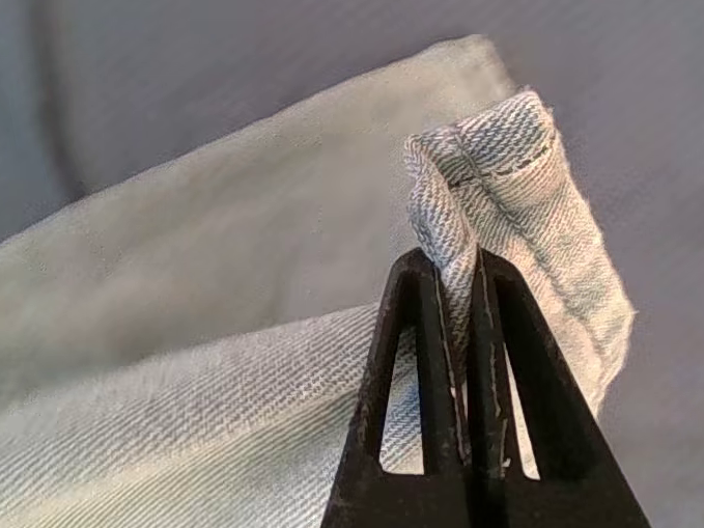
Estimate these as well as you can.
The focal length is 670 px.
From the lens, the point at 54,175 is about 33.3 cm away.
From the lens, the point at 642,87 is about 31.5 cm away.
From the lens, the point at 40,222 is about 32.6 cm away.
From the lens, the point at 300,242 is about 31.7 cm away.
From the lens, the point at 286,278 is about 31.6 cm away.
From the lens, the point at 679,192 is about 32.2 cm away.
